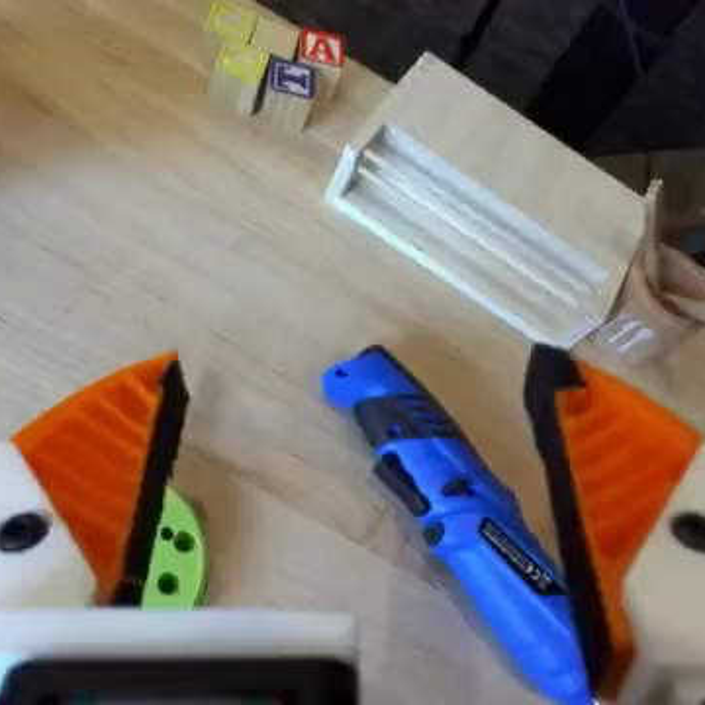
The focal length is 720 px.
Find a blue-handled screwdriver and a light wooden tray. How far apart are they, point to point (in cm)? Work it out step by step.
Blue-handled screwdriver: at (463, 512), depth ≈ 34.1 cm
Light wooden tray: at (482, 206), depth ≈ 44.5 cm
Offset in the image plane ≈ 16.8 cm
Depth offset = 44.5 - 34.1 = 10.4 cm
Total distance = √(offset in the image plane² + depth offset²) = √(16.8² + 10.4²) = 19.8 cm
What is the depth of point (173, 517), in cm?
33.0
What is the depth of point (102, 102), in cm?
45.5
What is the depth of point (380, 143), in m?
0.448
